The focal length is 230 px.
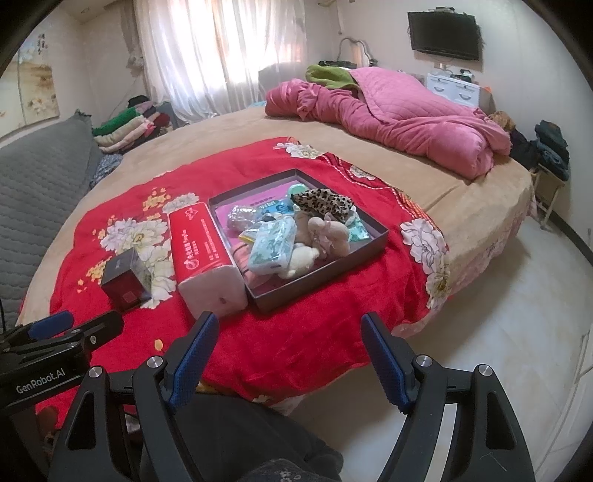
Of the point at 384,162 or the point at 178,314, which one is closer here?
the point at 178,314

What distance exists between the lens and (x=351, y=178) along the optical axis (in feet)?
1.68

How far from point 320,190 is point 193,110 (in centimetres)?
276.4

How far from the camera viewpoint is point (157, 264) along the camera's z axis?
38.9cm

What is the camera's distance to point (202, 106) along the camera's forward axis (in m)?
2.19

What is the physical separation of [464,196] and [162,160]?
3.928ft

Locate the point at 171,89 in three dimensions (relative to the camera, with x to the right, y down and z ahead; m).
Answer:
(-1.423, -1.936, 1.894)

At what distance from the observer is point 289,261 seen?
11.37 inches

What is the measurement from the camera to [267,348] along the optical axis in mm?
266

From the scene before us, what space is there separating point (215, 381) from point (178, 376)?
211mm

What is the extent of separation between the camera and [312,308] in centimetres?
28.9

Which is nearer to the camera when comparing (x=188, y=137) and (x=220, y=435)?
(x=220, y=435)

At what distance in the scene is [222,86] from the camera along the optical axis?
2.13 m

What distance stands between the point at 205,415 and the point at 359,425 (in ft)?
1.83

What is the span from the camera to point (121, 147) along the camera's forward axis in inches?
54.22

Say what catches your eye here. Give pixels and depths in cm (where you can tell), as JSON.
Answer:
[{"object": "red floral blanket", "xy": [333, 315], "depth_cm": 28.6}, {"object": "tissue pack", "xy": [202, 248], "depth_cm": 27.1}, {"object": "filled tray", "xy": [374, 237]}, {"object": "grey padded headboard", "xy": [37, 193]}]

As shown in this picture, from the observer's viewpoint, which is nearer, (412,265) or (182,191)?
(412,265)

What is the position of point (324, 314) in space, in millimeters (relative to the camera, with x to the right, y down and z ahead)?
(41, 78, 285)
